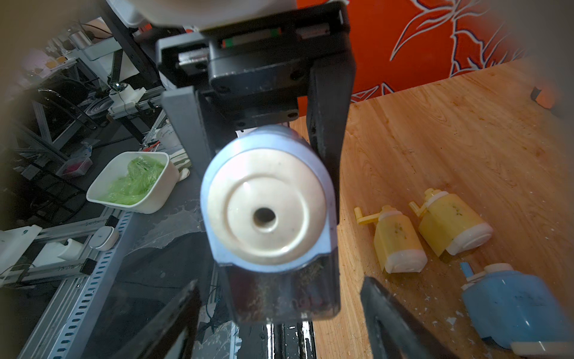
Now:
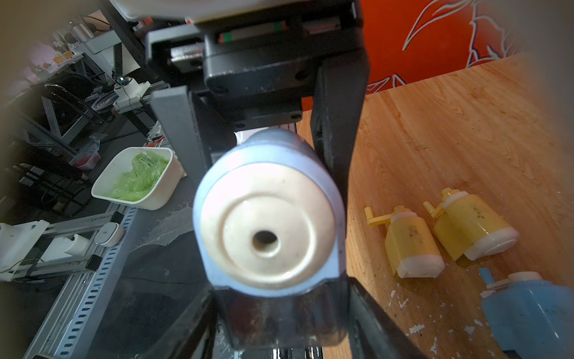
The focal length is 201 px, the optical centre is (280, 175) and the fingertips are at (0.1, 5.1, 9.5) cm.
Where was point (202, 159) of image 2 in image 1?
[207, 152]
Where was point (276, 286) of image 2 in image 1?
[274, 261]
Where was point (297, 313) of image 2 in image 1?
[295, 289]
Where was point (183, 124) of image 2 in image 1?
[190, 120]
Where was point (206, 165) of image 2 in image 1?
[211, 157]
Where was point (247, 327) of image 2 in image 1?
[249, 306]
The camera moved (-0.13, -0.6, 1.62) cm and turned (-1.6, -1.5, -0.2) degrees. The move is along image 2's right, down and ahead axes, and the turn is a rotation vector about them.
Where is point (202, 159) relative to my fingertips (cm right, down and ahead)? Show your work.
Same point in image 1: (207, 152)
Lens distortion: small, but non-square pixels can throw off triangulation
Depth: about 9.4 cm
Right of the camera = (x - centre x) * depth / focal length = (202 - 280) * 9.4 / 201 = -3.6 cm
Down from the camera = (y - centre y) * depth / focal length = (159 - 175) * 9.4 / 201 = -0.7 cm
From the fingertips = (right, down, depth) - fingertips = (-3.6, -0.7, 9.4) - (0.1, 5.1, 9.5) = (-3.7, -5.8, -0.1) cm
Between the fingers? no
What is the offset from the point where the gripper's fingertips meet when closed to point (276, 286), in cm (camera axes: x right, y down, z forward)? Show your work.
Same point in image 1: (274, 261)
Lens distortion: small
Without the rotation = (274, 261) rotated by (1.6, 1.5, 0.2) degrees = (279, 254)
Shift in y = 254 - 286 = -32 px
Pixels from centre = 254 - 175 = 79 px
Depth = (focal length * move down - pixels from centre * move ahead) / shift = (201 * (-0.6) - 79 * 1.62) / (-32) = (-120.6 - 127.98) / (-32) = -248.58 / (-32) = 7.8 cm
Right of the camera: about -0.2 cm
Down from the camera: about 4.0 cm
From the fingertips = (right, down, depth) - fingertips = (-0.2, 4.0, 7.8) - (0.1, 5.1, 9.5) = (-0.3, -1.1, -1.7) cm
Between the fingers? maybe
